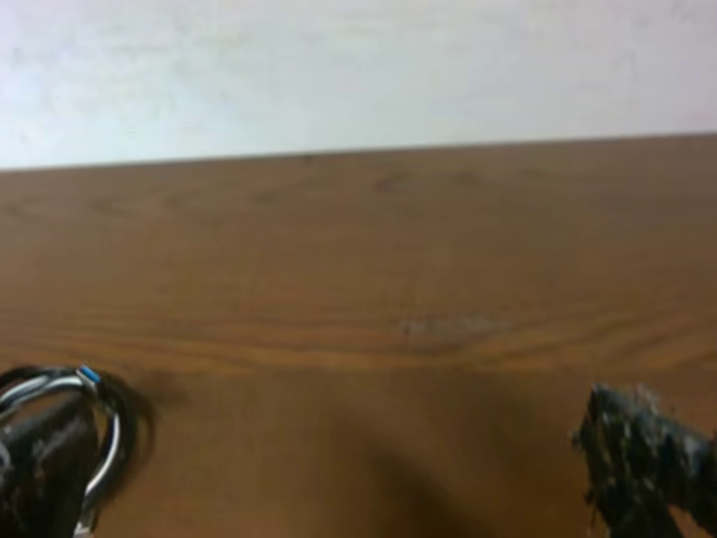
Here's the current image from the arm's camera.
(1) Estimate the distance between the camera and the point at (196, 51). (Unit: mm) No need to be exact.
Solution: about 543 mm
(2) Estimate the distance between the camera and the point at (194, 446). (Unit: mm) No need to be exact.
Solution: about 307 mm
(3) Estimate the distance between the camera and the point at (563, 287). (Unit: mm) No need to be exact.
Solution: about 404 mm
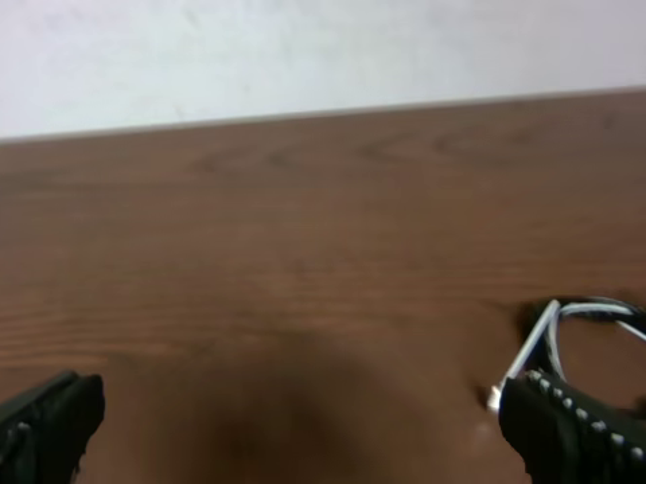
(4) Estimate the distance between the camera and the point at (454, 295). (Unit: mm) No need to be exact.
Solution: about 380 mm
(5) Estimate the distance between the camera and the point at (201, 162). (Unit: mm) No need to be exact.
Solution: about 514 mm
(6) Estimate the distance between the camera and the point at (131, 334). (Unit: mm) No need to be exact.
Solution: about 344 mm
